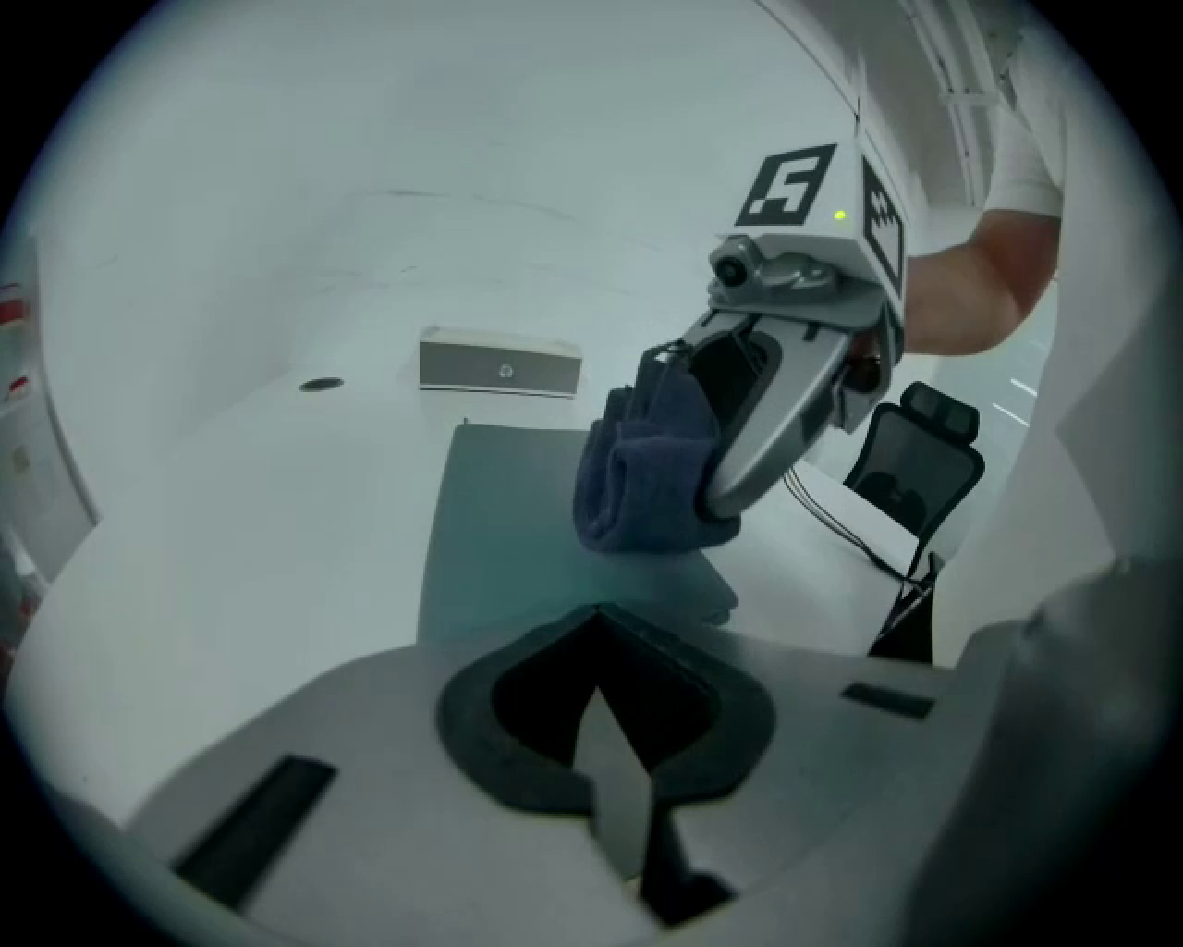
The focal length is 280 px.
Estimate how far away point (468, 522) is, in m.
0.15
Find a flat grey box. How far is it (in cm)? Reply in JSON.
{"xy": [498, 363], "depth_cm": 37.5}
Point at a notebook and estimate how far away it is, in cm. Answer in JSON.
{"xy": [516, 539], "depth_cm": 14.5}
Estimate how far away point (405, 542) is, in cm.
13.7
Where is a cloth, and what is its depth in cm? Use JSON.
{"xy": [644, 470], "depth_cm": 10.2}
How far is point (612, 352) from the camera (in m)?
0.58
